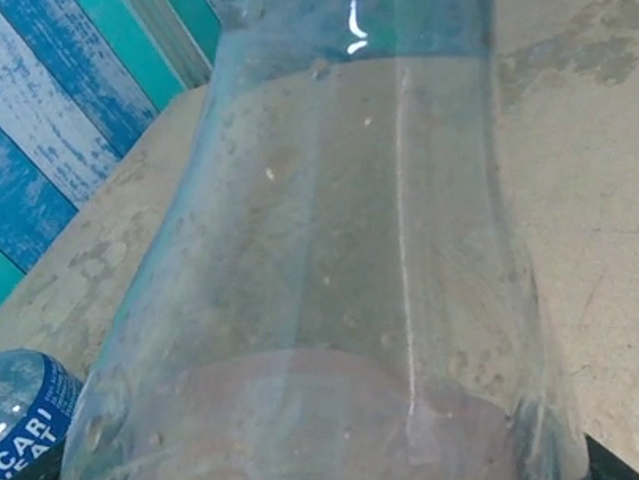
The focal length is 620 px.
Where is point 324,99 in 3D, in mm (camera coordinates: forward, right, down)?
(73, 1, -17)

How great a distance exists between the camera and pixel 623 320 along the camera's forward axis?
0.26 metres

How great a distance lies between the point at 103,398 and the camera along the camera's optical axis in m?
0.07

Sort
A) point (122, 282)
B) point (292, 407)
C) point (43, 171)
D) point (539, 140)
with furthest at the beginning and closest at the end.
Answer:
point (43, 171), point (122, 282), point (539, 140), point (292, 407)

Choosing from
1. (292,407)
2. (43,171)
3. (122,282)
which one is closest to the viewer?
(292,407)

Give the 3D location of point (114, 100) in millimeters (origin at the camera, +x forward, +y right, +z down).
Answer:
(754, -251, -171)

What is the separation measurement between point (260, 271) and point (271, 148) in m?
0.01

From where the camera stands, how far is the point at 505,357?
0.07m

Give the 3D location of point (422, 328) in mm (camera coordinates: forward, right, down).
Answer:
(71, 12, 10)

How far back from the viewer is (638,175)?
32.0 centimetres

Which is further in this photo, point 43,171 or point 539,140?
point 43,171

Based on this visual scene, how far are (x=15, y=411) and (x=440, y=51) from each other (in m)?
0.20

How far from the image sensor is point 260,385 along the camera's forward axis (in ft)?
0.23

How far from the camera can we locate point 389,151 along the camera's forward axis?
7.3 centimetres

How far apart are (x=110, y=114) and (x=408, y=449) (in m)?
0.75

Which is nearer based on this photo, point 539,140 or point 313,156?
point 313,156

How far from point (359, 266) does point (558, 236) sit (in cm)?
27.0

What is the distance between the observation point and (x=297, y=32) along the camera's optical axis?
0.07 m

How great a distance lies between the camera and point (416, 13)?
71mm

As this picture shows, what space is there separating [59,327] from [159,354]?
1.537ft

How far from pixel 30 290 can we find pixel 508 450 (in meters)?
0.59

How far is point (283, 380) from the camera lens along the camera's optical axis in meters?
0.07

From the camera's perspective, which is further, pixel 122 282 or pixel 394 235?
pixel 122 282
